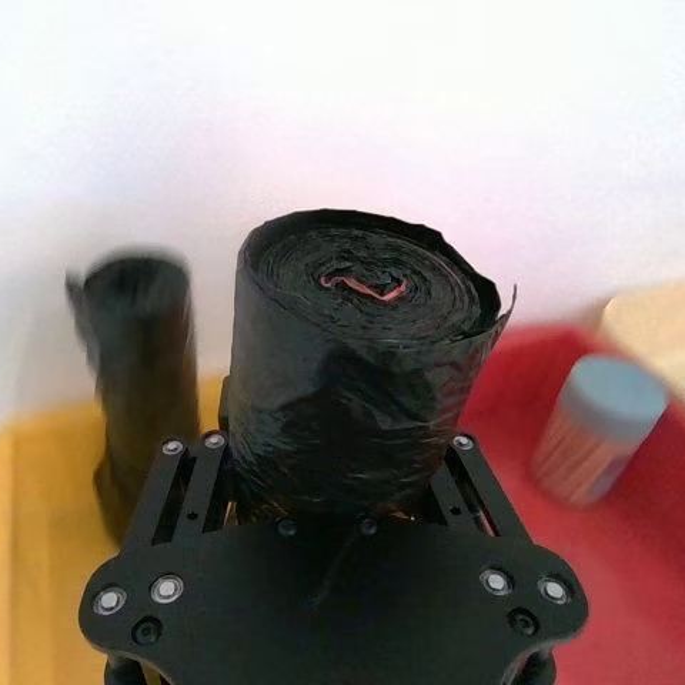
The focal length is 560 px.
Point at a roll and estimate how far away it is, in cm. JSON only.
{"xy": [311, 371], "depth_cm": 9.9}
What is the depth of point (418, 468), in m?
0.117
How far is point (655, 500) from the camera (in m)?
0.343
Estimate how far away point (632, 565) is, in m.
0.329
